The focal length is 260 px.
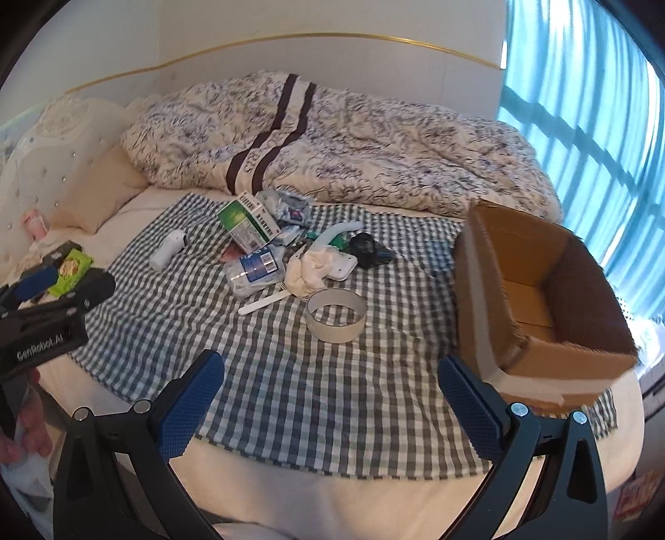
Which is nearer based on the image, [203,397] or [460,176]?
[203,397]

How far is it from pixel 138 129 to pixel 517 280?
1238mm

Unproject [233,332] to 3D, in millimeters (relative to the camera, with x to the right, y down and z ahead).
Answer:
(-141, 76, 341)

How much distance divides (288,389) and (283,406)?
2.3cm

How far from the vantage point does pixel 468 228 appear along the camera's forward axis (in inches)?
13.42

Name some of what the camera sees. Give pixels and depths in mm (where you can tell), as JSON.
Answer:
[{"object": "open cardboard box", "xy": [540, 299], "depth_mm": 377}, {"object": "white plastic fork", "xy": [266, 301], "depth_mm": 373}, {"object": "tape roll", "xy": [334, 320]}]

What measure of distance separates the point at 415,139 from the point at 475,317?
74.3cm

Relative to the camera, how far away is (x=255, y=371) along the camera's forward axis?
0.30m

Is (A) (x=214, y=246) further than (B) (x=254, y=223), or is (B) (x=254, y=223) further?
(A) (x=214, y=246)

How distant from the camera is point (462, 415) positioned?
0.08 metres

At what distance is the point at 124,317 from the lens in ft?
1.08

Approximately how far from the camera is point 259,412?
256mm

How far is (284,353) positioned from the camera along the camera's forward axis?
1.052 ft

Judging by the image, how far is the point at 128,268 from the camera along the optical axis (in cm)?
41.9

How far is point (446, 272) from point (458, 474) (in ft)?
1.12

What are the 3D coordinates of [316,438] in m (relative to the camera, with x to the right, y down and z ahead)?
(-0.017, 0.173, 0.239)

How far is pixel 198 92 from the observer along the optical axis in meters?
0.72

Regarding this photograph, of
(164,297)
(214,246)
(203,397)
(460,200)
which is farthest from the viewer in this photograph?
(460,200)
